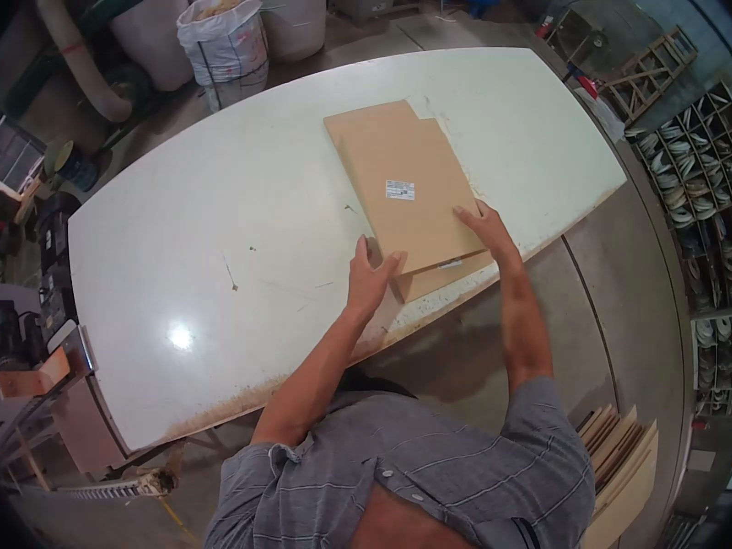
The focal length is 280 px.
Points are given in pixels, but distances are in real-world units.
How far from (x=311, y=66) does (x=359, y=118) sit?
1909mm

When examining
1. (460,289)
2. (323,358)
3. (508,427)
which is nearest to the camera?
(508,427)

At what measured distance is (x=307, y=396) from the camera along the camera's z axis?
40.4 centimetres

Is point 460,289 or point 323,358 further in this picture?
point 460,289

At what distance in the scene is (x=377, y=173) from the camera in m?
0.608

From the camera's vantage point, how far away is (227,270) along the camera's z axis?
585 millimetres

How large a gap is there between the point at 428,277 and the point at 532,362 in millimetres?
282

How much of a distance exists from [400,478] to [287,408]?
230mm

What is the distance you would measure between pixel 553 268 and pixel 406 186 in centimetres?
146.8

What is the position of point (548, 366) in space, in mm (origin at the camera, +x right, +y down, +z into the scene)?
(306, 159, 388)

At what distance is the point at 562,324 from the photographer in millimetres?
1522

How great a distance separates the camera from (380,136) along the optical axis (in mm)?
632

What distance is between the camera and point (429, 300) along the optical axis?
60.3 cm

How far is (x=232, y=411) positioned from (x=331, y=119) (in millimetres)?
738

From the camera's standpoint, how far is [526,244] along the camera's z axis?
2.127 ft

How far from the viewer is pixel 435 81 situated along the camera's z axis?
28.55 inches

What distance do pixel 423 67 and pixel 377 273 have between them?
73.3cm

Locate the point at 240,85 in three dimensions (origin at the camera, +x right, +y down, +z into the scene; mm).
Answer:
(-834, -1224, 1410)

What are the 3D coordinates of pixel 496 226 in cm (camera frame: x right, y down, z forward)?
(26.4, -9.6, 52.1)

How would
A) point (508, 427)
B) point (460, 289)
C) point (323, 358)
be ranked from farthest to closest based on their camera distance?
1. point (460, 289)
2. point (323, 358)
3. point (508, 427)

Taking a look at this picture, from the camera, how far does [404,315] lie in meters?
0.596

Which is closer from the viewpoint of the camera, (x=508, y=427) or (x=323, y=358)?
(x=508, y=427)
